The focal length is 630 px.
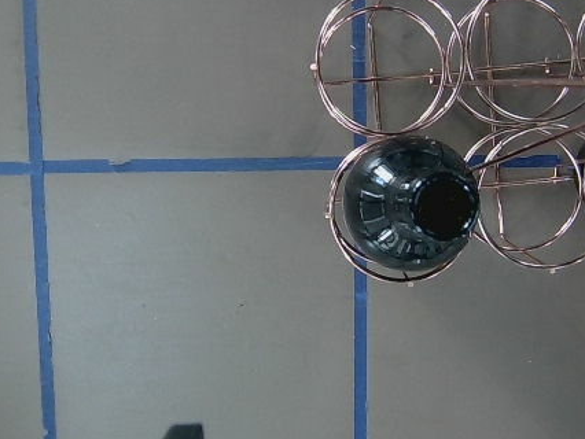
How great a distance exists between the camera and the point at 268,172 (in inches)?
19.12

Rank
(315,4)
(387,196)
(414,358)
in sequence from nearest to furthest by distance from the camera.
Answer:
(387,196) → (315,4) → (414,358)

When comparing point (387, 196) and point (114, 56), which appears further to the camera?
point (114, 56)

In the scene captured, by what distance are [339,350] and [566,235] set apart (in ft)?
0.648

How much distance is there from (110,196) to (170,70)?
0.348 ft

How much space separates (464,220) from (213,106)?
29.4 cm

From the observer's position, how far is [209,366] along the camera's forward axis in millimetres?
509

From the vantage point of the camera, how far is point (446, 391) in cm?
49.9

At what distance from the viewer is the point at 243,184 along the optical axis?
1.601 ft

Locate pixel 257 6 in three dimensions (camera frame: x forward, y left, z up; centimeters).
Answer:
(46.9, 2.6, 15.8)

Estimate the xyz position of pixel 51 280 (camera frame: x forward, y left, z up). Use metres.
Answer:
(0.507, 0.183, -0.046)

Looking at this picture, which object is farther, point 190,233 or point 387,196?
point 190,233

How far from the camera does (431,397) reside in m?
0.501

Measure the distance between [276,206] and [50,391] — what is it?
9.03 inches

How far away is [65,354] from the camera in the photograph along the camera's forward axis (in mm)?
515

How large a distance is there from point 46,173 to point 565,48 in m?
0.403

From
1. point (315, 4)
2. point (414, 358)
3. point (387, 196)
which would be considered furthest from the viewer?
point (414, 358)

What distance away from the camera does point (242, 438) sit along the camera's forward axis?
0.515m

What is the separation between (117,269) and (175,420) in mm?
128

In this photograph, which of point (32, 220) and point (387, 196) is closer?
point (387, 196)

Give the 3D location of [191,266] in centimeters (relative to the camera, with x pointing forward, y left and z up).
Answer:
(49.9, 7.7, -3.6)

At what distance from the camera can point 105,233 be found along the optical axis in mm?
500

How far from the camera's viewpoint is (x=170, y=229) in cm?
49.6
